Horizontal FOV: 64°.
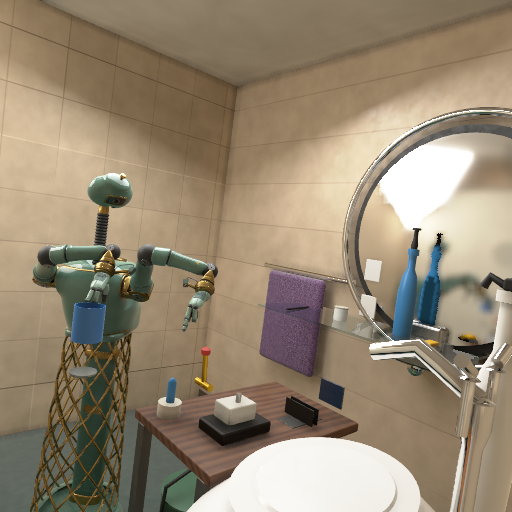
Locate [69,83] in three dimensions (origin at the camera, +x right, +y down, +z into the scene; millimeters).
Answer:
(-1146, -1060, 2536)

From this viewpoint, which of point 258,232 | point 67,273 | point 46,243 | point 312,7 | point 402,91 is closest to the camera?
point 67,273

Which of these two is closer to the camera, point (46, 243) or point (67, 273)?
point (67, 273)

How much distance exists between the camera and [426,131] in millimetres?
2140

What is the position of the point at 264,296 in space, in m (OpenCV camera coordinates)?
(0.061, 0.292, 2.971)

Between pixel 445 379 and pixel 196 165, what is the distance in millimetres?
2821

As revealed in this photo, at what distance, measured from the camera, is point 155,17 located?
2.403m

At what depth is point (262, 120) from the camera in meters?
3.108

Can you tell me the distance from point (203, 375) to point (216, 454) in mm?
248

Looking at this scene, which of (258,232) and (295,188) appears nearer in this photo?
(295,188)

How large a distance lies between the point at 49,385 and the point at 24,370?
196mm

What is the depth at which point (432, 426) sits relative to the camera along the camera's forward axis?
202.2 centimetres

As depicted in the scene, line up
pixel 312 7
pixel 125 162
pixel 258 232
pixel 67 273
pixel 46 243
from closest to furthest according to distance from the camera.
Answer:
pixel 67 273 < pixel 312 7 < pixel 46 243 < pixel 125 162 < pixel 258 232

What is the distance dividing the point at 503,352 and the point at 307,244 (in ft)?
6.780

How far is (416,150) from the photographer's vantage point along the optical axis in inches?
83.09

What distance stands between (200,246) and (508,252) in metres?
2.175

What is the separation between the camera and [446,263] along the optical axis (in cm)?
196.2

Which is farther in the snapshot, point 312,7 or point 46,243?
point 46,243

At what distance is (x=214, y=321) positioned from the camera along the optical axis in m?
3.397

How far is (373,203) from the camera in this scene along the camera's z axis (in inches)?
89.72

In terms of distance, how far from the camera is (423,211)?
2062 millimetres

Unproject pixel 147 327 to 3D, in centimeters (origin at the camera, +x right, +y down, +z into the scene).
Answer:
(-81.3, 53.6, 309.3)

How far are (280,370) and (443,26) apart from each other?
221.9 cm
